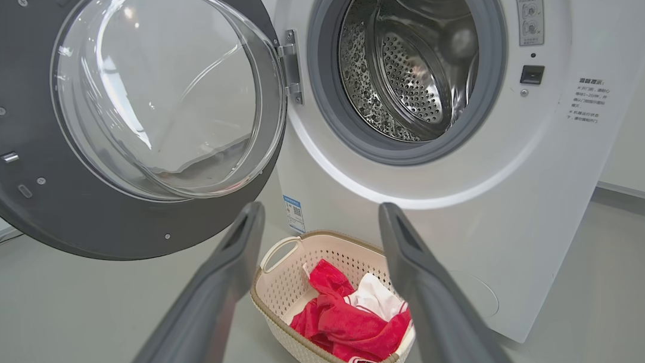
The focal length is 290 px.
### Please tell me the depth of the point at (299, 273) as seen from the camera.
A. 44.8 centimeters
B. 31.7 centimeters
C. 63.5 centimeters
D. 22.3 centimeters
C

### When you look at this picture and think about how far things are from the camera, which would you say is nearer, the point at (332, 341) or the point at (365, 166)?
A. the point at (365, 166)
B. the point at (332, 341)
B

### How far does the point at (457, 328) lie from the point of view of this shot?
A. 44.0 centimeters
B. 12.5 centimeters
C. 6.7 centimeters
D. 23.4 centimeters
C

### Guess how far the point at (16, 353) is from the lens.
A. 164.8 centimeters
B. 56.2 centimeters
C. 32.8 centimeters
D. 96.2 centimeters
B

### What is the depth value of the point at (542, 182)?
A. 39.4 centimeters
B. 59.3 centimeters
A

